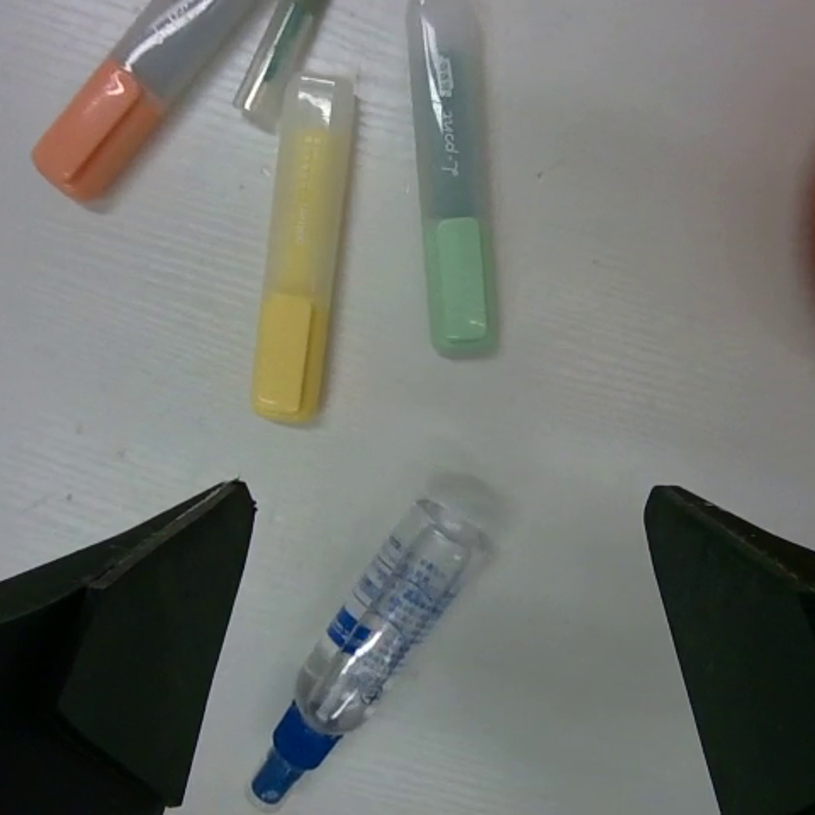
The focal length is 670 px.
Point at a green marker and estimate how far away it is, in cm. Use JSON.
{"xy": [444, 26], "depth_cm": 22.3}
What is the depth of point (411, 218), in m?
0.23
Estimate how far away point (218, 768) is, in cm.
26.5
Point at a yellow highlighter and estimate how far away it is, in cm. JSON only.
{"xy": [320, 106], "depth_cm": 22.4}
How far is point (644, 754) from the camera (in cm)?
26.6
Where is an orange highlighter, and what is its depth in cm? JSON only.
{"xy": [175, 34], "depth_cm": 21.6}
